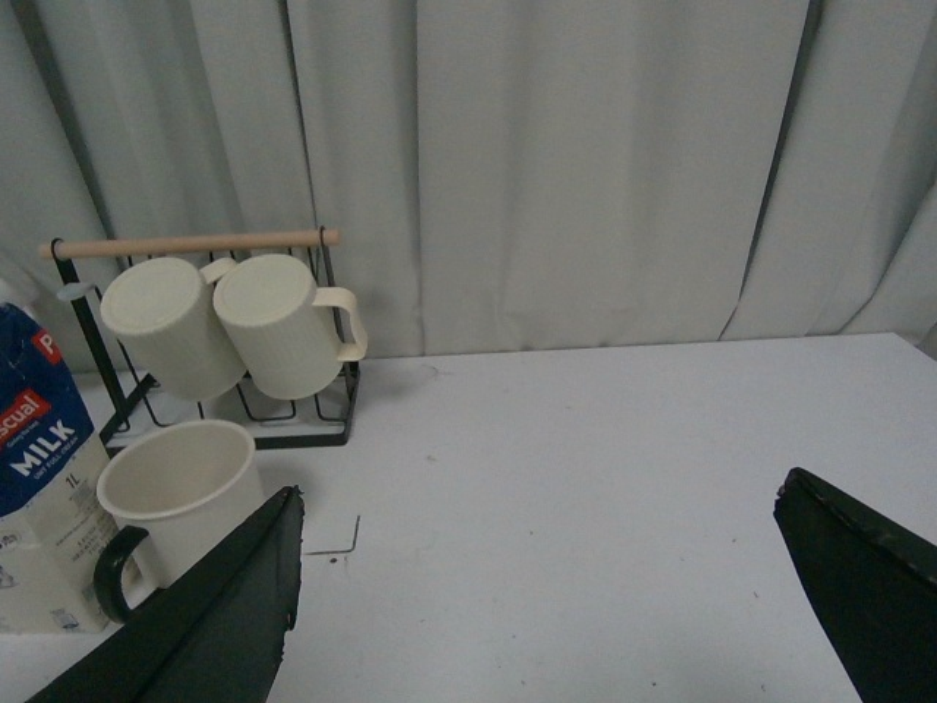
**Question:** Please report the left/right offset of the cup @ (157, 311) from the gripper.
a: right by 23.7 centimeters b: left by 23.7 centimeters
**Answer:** b

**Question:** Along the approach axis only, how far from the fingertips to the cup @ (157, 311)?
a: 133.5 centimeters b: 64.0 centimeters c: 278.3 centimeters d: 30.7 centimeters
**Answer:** d

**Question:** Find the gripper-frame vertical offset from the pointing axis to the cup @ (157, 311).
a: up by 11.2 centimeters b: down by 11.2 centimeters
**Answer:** b

